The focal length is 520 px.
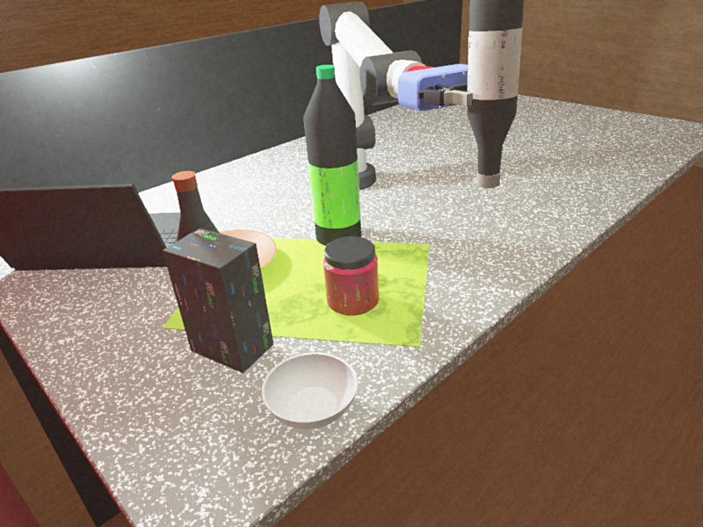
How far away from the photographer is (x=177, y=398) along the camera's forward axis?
0.663m

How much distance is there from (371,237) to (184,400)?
1.549 feet

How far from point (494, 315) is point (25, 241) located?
788 millimetres

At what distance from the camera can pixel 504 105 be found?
0.623 metres

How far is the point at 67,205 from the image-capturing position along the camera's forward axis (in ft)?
2.703

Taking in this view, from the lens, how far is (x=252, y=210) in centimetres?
112.4

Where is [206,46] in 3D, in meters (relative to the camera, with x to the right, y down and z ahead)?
(-0.344, -0.512, 1.231)

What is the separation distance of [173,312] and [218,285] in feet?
0.783

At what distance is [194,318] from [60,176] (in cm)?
64.2

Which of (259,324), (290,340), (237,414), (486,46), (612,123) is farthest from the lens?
(612,123)

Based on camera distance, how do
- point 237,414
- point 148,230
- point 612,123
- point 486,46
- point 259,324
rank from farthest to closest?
point 612,123 > point 148,230 > point 259,324 > point 237,414 > point 486,46

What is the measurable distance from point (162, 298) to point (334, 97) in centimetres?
43.3

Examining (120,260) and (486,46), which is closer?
(486,46)

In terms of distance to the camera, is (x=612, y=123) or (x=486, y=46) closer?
(x=486, y=46)

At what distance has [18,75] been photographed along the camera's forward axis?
993mm

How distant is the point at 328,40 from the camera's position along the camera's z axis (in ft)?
3.437

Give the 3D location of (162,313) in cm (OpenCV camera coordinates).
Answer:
(-29.9, 7.8, 82.1)

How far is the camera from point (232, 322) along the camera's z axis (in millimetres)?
647

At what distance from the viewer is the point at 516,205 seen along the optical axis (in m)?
1.075

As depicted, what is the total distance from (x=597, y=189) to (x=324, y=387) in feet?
2.603

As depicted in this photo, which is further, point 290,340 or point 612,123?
point 612,123

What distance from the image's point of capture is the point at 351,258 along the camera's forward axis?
738 mm

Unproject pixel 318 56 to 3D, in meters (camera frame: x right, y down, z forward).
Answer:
(-0.093, -0.584, 1.469)
